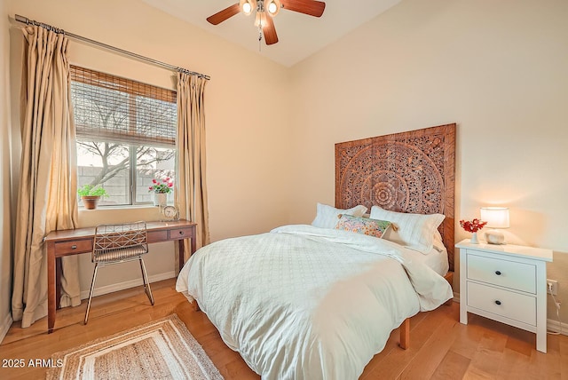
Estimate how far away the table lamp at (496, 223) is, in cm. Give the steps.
Edge pixels: (495, 206), (495, 244)
Physical size: about 30.7 cm
Size in pixels = 244 - 206 = 38 px
Focal length: about 230 px
Distance from the camera = focal length * physical size / size in pixels = 230 * 30.7 / 38 = 185.8 cm
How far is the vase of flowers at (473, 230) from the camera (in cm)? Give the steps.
Edge pixels: (459, 223), (487, 223)
Physical size: about 23.5 cm
Size in pixels = 487 - 459 = 28 px
Distance from the camera = focal length * physical size / size in pixels = 230 * 23.5 / 28 = 193.0 cm
